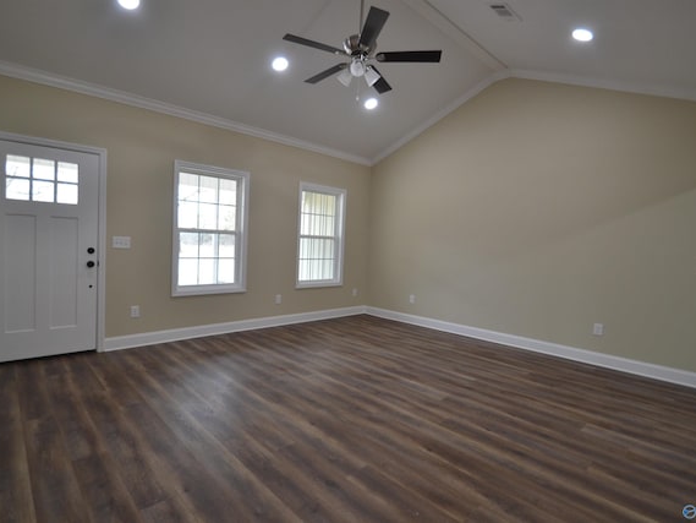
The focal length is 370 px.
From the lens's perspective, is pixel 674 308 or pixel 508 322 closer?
pixel 674 308

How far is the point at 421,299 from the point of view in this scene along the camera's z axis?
19.6ft

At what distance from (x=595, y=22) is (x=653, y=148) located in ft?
5.25

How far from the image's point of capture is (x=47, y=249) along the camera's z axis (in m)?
3.65

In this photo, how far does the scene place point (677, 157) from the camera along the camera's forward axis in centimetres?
382

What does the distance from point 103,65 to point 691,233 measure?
6.01 meters

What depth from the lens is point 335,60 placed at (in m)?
4.18

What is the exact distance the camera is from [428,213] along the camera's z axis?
5.89m

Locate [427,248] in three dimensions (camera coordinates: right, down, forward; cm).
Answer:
(125, -21, 591)

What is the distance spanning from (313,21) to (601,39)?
266 cm

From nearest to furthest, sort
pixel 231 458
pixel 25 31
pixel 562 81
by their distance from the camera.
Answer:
pixel 231 458, pixel 25 31, pixel 562 81

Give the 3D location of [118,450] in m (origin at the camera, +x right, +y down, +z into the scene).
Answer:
(-1.38, 1.13, 2.20)

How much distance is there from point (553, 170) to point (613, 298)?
163 cm

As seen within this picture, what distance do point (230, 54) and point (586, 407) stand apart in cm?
466

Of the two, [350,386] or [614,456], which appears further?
[350,386]

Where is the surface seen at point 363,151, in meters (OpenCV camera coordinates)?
(0.27, -1.89, 6.38)

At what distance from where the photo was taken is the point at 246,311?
523 centimetres

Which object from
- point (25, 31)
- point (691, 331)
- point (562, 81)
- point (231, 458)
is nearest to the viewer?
point (231, 458)

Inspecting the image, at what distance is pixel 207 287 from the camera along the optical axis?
4864mm

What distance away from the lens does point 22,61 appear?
3.37 meters

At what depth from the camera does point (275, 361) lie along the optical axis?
3.93m

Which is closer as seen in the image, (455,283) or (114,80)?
(114,80)

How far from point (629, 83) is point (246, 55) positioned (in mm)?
4056
